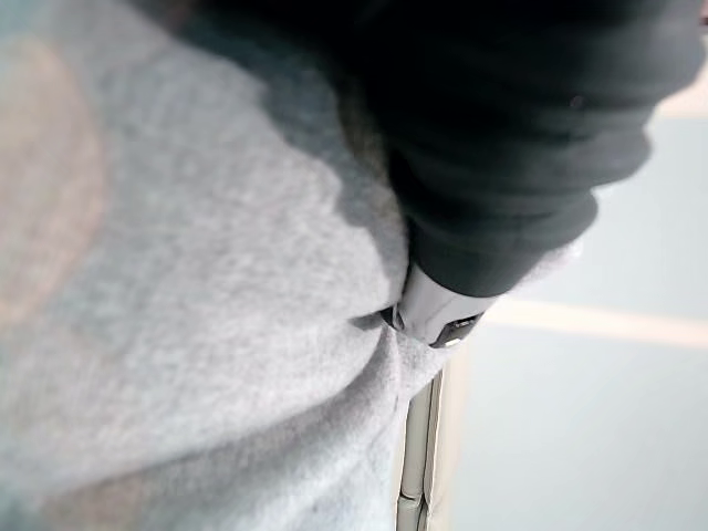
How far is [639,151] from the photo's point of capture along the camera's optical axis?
5.5cm

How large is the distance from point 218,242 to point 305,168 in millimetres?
21

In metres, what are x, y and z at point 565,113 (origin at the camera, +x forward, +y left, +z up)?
(0.048, -0.029, 0.023)

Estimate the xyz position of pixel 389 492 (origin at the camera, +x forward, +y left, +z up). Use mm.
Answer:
(111, -9, -73)

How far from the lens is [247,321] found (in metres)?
0.068

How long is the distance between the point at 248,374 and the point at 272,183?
40 millimetres

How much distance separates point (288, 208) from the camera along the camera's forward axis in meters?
0.064

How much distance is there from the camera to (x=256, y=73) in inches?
2.21

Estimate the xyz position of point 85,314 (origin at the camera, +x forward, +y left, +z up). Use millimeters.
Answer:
(56, 46, -7)

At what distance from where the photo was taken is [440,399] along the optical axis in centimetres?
72.0

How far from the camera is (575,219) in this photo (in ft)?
0.203

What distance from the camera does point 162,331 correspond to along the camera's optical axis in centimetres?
6.0

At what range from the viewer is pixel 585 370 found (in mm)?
799

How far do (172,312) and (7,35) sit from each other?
4.4 centimetres

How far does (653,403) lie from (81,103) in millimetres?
1062

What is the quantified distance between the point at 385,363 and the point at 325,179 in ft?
0.196

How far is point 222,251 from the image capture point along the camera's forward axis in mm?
61
